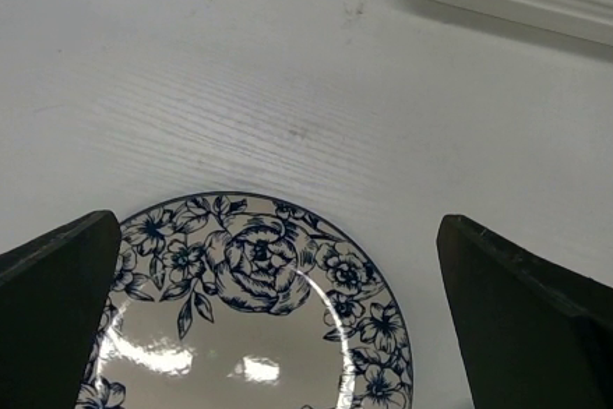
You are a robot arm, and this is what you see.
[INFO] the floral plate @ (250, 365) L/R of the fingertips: Left
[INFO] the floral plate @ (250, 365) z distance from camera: 31.9 cm
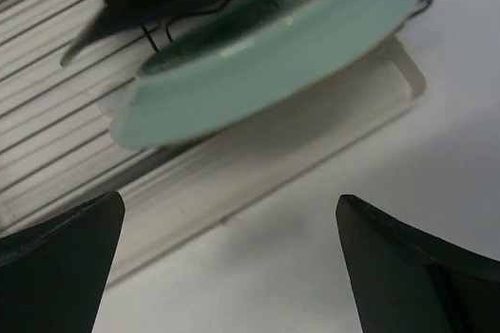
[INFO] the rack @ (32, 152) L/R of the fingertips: Left
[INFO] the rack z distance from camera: 33.2 cm
